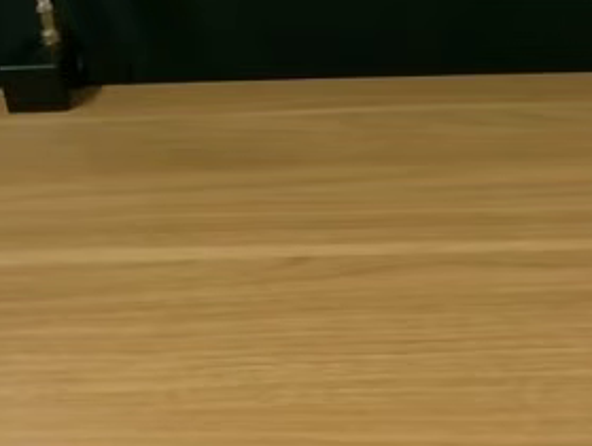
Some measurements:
1. Give me the depth of the spot at pixel (x=179, y=340).
(A) 17 cm
(B) 37 cm
B
2. Of the two, the spot at pixel (x=444, y=132) and the spot at pixel (x=531, y=389), which is closest to the camera?
(A) the spot at pixel (x=444, y=132)
(B) the spot at pixel (x=531, y=389)
B
3. What's the range from the camera to the spot at pixel (x=556, y=440)?
(A) 14 cm
(B) 30 cm
B
4. Which of these is closer to the viewer: the spot at pixel (x=192, y=96) or the spot at pixel (x=427, y=302)?
(A) the spot at pixel (x=427, y=302)
(B) the spot at pixel (x=192, y=96)
A
5. More than 70 cm between the camera and the spot at pixel (x=272, y=349)?
(A) No
(B) Yes
A
6. Using depth, how far is the spot at pixel (x=427, y=302) from the spot at pixel (x=179, y=340)?
(A) 21 cm
(B) 39 cm
(C) 11 cm
C
